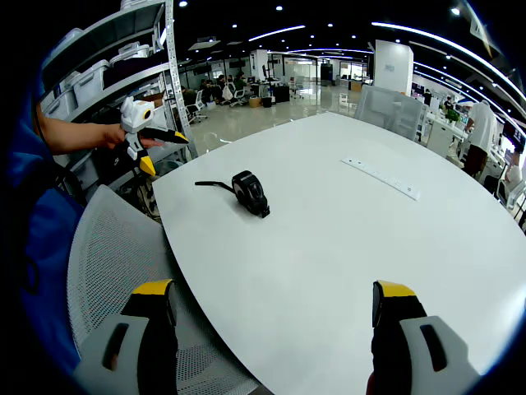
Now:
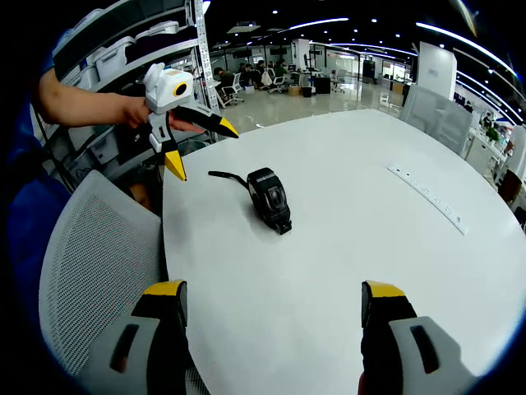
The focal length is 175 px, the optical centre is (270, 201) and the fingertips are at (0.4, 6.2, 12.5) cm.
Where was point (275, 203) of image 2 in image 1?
[256, 194]
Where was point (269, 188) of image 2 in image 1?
[251, 183]
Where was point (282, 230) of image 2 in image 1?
[263, 214]
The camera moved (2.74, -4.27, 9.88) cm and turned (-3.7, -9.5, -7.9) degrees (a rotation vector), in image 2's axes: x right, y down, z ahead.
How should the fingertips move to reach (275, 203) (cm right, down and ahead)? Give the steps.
In image 1: (256, 194)
Lens distortion: small
With the camera's turn undone = (256, 194) rotated by (3.7, 9.5, 7.9) degrees = (287, 183)
Parallax in y = 183 - 203 = -20 px
Pixels from centre = 183 - 201 = -18 px
Depth = (focal length · move down - pixels from centre · move ahead) / parallax = (175 · (-4.27) - (-18) · 9.88) / (-20) = (-747.25 - (-177.84)) / (-20) = -569.41 / (-20) = 28.5 cm
Right of the camera = (x - centre x) · depth / focal length = (275 - 270) · 28.5 / 175 = 0.8 cm
Down from the camera = (y - centre y) · depth / focal length = (203 - 201) · 28.5 / 175 = 0.3 cm
Offset = (right, down, depth) - fingertips = (0.8, 0.3, 28.5) - (0.4, 6.2, 12.5) = (0.4, -5.9, 16.0) cm
Between the fingers? no
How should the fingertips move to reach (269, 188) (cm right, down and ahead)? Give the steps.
In image 1: (251, 183)
Lens distortion: small
With the camera's turn undone = (251, 183) rotated by (3.7, 9.5, 7.9) degrees = (283, 171)
Parallax in y = 171 - 188 = -17 px
Pixels from centre = 171 - 201 = -30 px
Depth = (focal length · move down - pixels from centre · move ahead) / parallax = (175 · (-4.27) - (-30) · 9.88) / (-17) = (-747.25 - (-296.4)) / (-17) = -450.85 / (-17) = 26.5 cm
Right of the camera ≈ 0.0 cm
Down from the camera ≈ -2.0 cm
Offset = (right, down, depth) - fingertips = (0.0, -2.0, 26.5) - (0.4, 6.2, 12.5) = (-0.4, -8.2, 14.0) cm
Between the fingers? no
